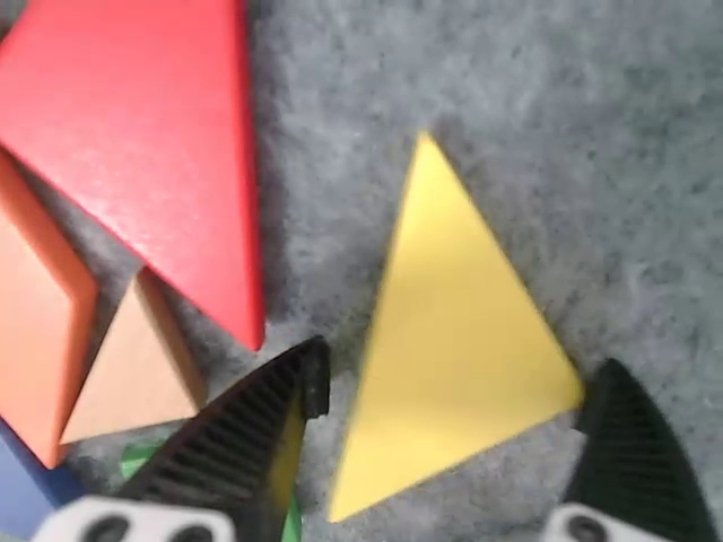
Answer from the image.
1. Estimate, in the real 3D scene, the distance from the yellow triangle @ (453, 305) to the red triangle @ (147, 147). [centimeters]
7 centimeters
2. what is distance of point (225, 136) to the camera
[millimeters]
95 millimeters
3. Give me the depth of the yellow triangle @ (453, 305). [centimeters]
11 centimeters
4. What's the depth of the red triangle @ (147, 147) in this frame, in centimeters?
10 centimeters
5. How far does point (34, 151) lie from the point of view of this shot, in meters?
0.09 meters
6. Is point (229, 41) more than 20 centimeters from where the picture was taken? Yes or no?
no
